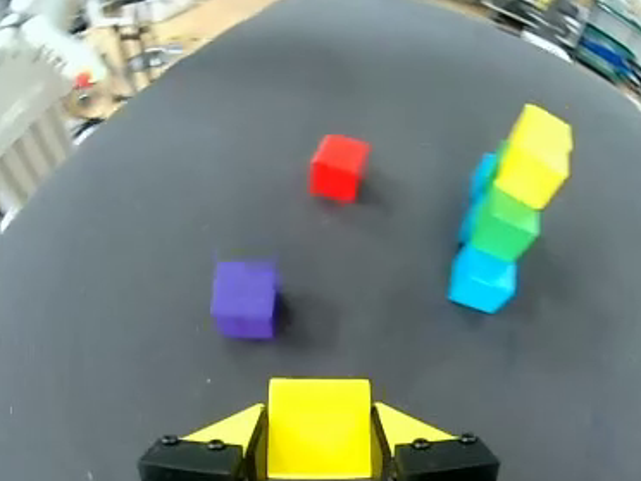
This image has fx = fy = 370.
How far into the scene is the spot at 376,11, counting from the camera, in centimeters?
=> Relative to the camera, the spot at 376,11 sits at a depth of 48 cm.
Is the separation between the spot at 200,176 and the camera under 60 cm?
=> yes
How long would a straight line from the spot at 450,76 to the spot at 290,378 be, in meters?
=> The distance from the spot at 450,76 to the spot at 290,378 is 0.36 m.
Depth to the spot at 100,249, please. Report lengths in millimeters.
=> From the lens, the spot at 100,249 is about 215 mm away.
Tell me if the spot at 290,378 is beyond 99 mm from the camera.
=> yes
